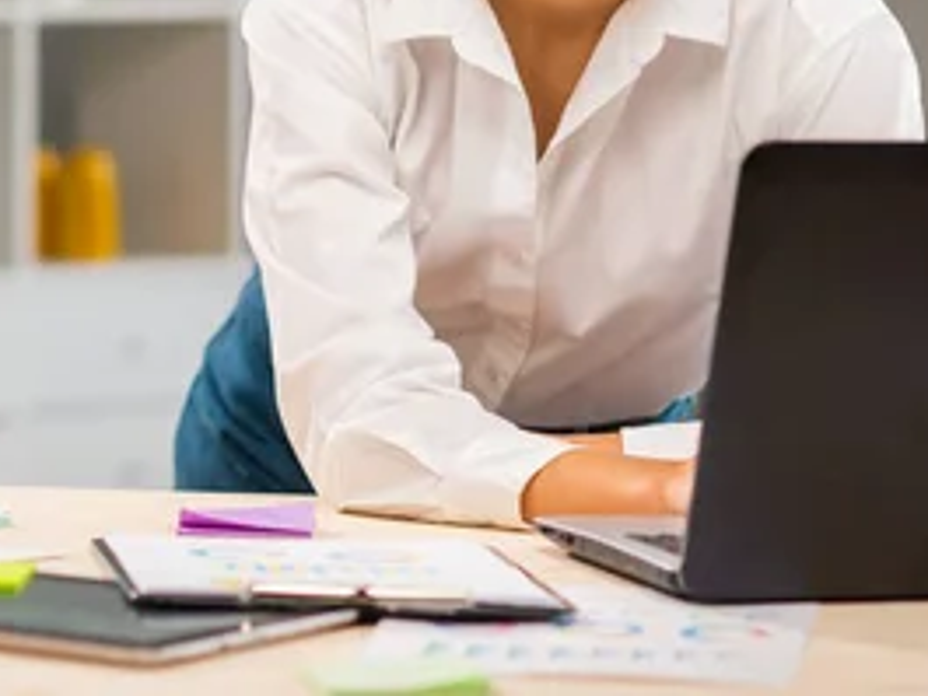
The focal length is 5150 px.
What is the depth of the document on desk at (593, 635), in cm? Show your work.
Edges: (380, 624), (806, 641)
Real size ~ 25.6 cm
Size in pixels = sqrt((806 - 380)**2 + (641 - 624)**2) = 426 px
Distance from the camera = focal length * real size / size in pixels = 5150 * 25.6 / 426 = 309.5 cm
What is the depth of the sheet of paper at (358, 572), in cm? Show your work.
Edges: (107, 566), (539, 580)
Real size ~ 28.6 cm
Size in pixels = sqrt((539 - 107)**2 + (580 - 566)**2) = 432 px
Distance from the camera = focal length * real size / size in pixels = 5150 * 28.6 / 432 = 340.9 cm
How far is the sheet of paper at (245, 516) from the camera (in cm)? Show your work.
Edges: (176, 518), (315, 518)
Real size ~ 10.2 cm
Size in pixels = 315 - 176 = 139 px
Distance from the camera = focal length * real size / size in pixels = 5150 * 10.2 / 139 = 377.9 cm
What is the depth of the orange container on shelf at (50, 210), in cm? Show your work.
Edges: (51, 146), (45, 260)
Real size ~ 14.1 cm
Size in pixels = sqrt((51 - 45)**2 + (260 - 146)**2) = 114 px
Distance from the camera = focal length * real size / size in pixels = 5150 * 14.1 / 114 = 637.0 cm
